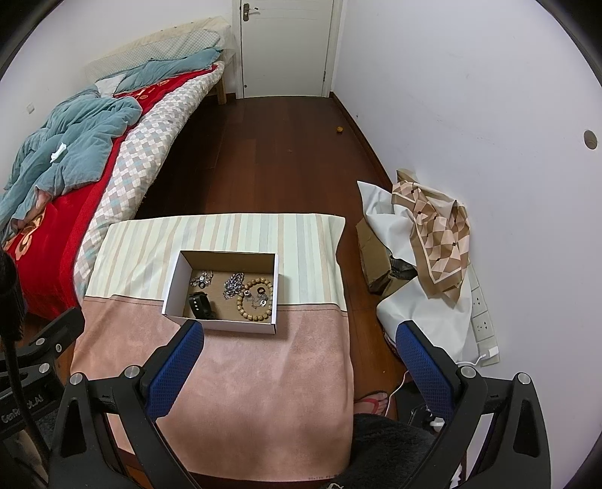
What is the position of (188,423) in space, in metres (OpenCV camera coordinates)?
(-0.187, 0.283, 0.282)

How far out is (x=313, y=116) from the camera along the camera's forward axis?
1710 millimetres

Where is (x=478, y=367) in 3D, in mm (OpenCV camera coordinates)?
(627, 390, 558)

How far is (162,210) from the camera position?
1.077 meters

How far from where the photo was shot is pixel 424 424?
1.984 feet

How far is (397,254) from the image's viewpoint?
78.1cm

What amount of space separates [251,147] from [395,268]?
118.1 centimetres

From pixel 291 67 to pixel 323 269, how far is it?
7.158ft

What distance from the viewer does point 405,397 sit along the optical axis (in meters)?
0.677

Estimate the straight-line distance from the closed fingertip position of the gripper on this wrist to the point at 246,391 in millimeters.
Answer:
285

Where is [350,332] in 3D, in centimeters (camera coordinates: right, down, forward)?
(19.2, 28.7, 82.6)

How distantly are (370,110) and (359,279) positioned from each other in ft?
3.663

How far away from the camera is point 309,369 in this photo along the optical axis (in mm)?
355

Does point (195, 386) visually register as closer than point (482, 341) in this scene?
Yes

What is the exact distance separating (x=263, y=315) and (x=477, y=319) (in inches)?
28.06

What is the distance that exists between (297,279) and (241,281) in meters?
0.105

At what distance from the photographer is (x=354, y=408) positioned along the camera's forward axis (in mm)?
636

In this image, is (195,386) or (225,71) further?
(225,71)

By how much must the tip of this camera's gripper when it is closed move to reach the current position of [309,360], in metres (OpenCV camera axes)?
(0.017, 0.140, 0.234)

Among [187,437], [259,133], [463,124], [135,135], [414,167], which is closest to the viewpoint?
[187,437]

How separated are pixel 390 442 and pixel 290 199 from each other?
109.3 cm

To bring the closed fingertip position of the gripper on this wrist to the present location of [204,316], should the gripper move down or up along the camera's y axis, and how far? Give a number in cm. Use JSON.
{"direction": "down", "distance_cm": 6.1}

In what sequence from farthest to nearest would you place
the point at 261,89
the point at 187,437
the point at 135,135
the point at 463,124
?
the point at 261,89 > the point at 135,135 > the point at 463,124 > the point at 187,437

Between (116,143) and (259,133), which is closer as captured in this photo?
(116,143)

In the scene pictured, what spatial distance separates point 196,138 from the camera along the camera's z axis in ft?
4.754

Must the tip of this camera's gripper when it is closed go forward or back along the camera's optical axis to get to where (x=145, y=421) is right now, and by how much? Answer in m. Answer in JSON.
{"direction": "back", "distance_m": 0.086}

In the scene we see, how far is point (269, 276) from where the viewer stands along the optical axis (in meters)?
0.436
